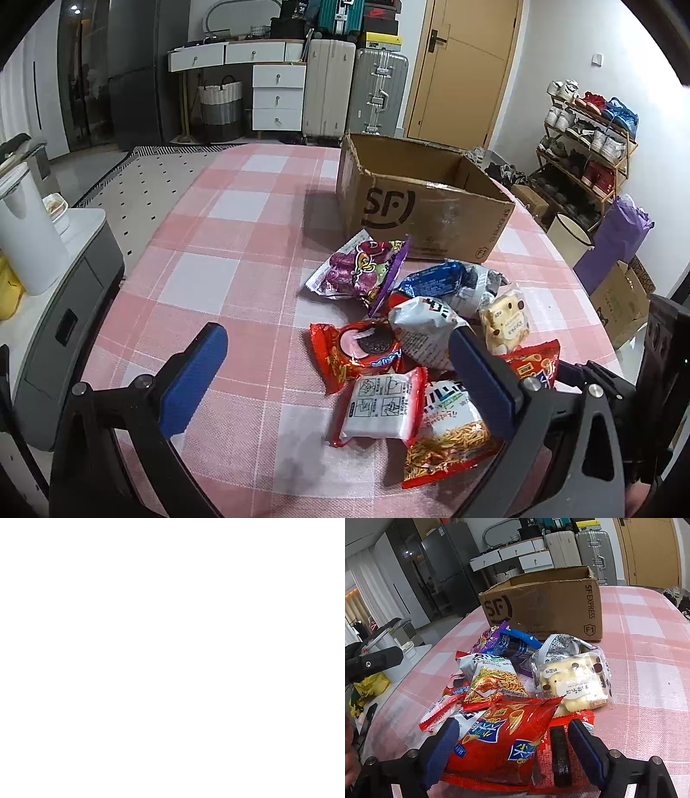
the spot at pixel (x=419, y=653) observed depth ... 91 cm
measured depth of the spot at pixel (x=565, y=561) ... 179 cm
distance from the spot at pixel (x=524, y=792) to the spot at pixel (x=565, y=561) ... 227 cm
the spot at pixel (x=434, y=611)/the spot at pixel (x=483, y=589) closer to camera ... the spot at pixel (x=483, y=589)
